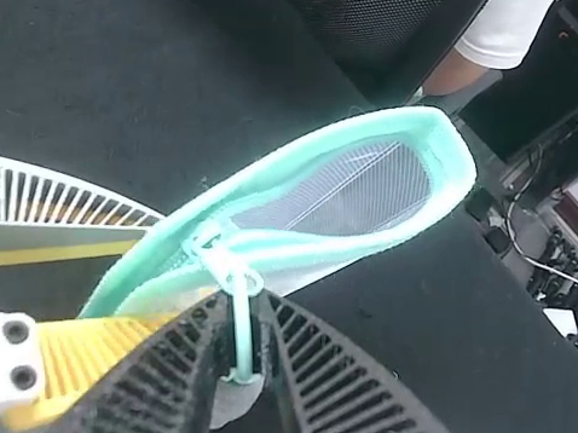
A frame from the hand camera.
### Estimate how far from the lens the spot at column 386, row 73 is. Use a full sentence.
The spot at column 386, row 73 lies at roughly 0.663 metres from the camera.

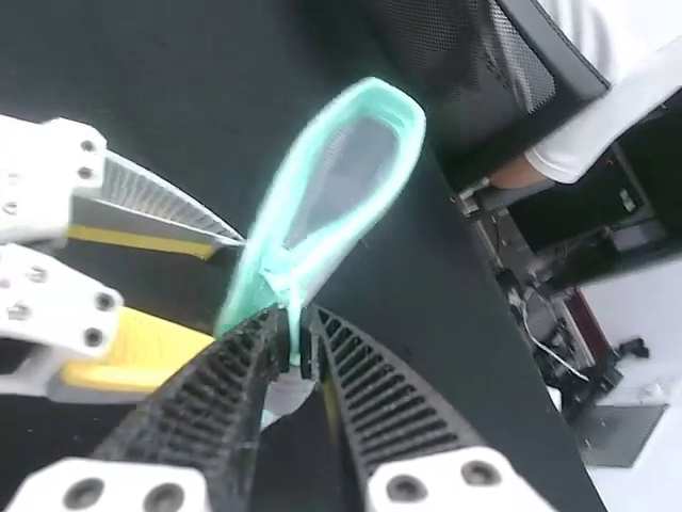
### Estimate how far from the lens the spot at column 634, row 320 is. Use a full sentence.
The spot at column 634, row 320 lies at roughly 1.822 metres from the camera.

